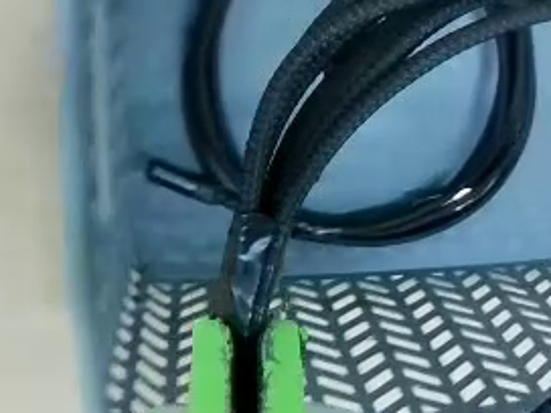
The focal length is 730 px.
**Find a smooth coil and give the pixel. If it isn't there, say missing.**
(x=209, y=69)

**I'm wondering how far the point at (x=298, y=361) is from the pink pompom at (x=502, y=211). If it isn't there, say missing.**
missing

